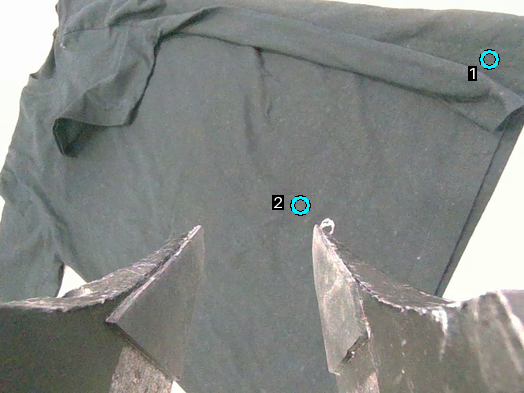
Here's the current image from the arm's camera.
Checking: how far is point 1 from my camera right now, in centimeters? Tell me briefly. The camera sees point 1 at a depth of 25.3 centimetres.
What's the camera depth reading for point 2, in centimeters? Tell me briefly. In this image, the depth of point 2 is roughly 30.7 centimetres.
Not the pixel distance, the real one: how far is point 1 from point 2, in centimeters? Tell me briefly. The Euclidean distance from point 1 to point 2 measures 19.5 centimetres.
